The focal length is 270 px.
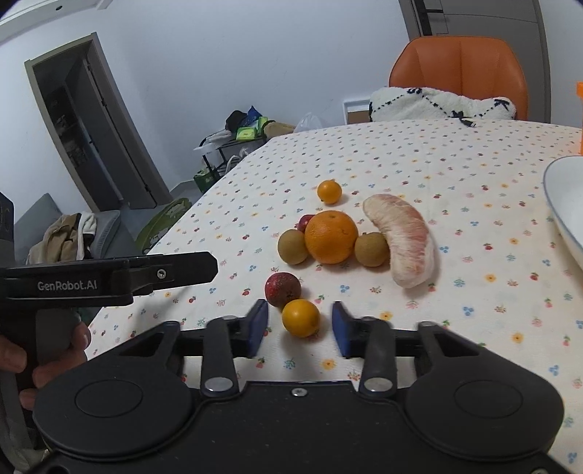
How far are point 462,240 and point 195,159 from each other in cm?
256.9

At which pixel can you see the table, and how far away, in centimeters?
(473, 327), 13.6 centimeters

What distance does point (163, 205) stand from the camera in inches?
106.41

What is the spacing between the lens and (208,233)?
31.9cm

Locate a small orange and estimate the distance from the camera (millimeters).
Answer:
(301,317), 159 millimeters

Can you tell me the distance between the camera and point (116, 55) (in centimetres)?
174.2

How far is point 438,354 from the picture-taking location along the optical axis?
6.6 cm

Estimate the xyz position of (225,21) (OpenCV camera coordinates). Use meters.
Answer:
(-0.513, -1.526, 1.378)

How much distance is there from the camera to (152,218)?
2536 mm

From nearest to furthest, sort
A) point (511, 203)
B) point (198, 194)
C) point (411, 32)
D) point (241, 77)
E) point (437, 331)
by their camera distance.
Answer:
1. point (437, 331)
2. point (511, 203)
3. point (411, 32)
4. point (241, 77)
5. point (198, 194)

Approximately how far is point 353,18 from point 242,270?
5.435ft

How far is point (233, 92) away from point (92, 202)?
1.529 metres

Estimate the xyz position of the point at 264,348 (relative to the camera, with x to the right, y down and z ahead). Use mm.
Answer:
(-24, 72, 174)

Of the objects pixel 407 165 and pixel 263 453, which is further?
pixel 407 165

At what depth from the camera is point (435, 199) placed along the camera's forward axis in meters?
0.239

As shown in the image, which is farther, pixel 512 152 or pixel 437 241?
pixel 512 152

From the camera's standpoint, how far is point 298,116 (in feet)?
5.764

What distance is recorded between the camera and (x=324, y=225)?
0.203 metres

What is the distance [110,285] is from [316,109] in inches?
71.87
